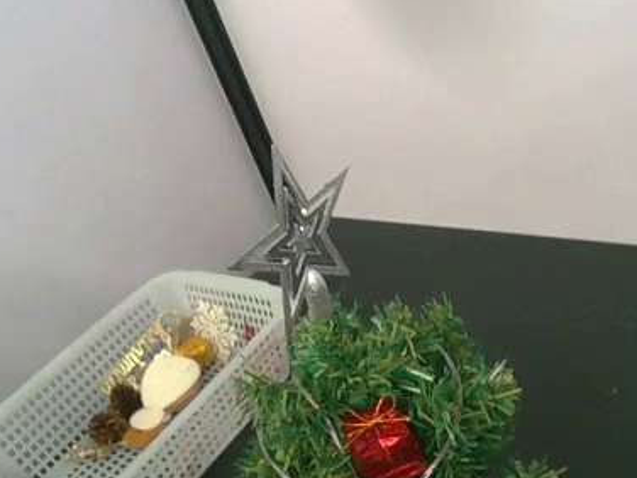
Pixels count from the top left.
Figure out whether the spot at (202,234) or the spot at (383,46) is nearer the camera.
spot at (383,46)

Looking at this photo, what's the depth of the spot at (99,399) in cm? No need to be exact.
83

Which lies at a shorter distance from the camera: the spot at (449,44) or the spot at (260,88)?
spot at (449,44)

